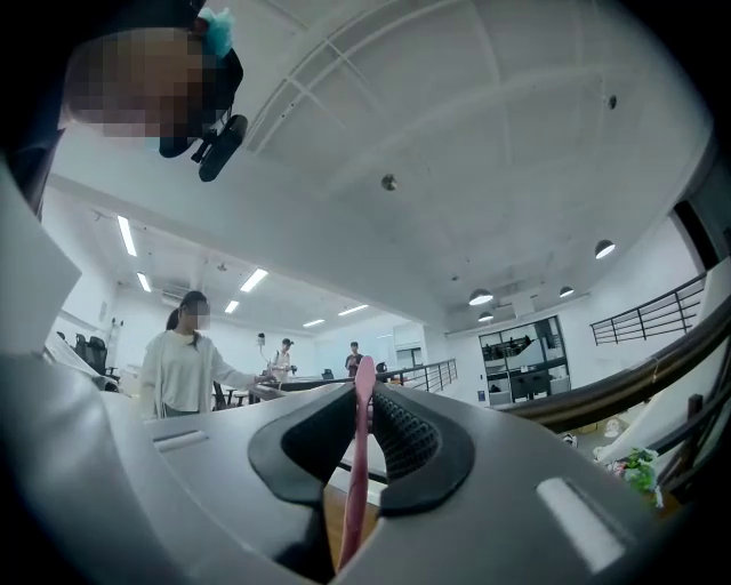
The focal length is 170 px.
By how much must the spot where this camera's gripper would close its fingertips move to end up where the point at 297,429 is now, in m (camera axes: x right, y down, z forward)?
(-0.021, 0.001, -0.049)

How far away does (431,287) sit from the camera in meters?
4.304

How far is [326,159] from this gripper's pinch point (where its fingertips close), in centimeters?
250.4

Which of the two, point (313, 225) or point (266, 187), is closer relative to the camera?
point (266, 187)

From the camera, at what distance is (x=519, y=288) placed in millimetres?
4107

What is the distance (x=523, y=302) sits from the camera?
412.9cm

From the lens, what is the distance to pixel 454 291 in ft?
14.674

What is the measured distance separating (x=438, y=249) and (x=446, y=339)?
3.760 meters

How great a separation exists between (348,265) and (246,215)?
142.8 cm

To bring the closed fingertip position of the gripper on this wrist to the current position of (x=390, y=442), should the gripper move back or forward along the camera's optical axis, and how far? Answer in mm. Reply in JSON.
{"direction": "back", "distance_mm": 31}

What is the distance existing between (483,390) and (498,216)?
17.798 ft

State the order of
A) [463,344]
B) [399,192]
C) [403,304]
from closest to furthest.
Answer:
[399,192], [403,304], [463,344]

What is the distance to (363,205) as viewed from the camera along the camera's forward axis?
2416mm

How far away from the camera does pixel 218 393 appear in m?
1.825

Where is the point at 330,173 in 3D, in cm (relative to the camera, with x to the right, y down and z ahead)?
(-46.5, -163.5, 196.3)

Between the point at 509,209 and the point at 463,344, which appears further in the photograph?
the point at 463,344

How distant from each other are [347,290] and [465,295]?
3.840 metres

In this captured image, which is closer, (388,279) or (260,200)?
(260,200)

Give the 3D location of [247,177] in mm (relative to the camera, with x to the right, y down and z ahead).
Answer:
(-1308, -1319, 1456)

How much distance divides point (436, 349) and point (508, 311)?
8.867 ft

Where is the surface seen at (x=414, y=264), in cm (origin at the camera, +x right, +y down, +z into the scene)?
(102.9, -70.2, 358.9)

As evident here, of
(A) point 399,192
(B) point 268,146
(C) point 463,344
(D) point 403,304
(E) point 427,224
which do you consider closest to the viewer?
(B) point 268,146

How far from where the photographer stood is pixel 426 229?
278.4 cm

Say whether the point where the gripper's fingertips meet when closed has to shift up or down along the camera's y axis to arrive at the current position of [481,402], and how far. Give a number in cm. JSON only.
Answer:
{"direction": "down", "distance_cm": 351.0}

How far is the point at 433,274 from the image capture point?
3.877 metres

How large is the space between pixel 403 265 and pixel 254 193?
112.97 inches

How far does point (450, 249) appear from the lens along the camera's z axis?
3.173 metres
